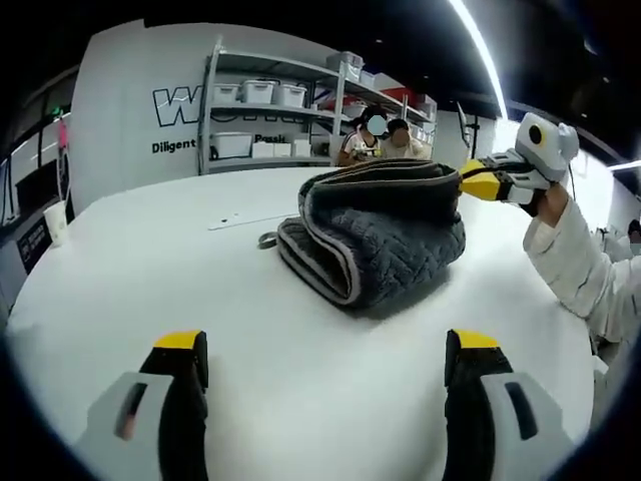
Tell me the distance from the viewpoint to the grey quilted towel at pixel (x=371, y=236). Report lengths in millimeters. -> 165
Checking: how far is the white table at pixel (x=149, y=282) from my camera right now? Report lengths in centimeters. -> 16.7
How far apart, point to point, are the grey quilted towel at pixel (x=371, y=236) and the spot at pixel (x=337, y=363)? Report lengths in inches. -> 3.9
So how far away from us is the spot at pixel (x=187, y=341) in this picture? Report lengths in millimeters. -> 80
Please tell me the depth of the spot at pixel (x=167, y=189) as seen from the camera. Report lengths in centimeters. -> 53.7
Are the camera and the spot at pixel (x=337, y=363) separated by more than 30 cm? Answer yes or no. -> no
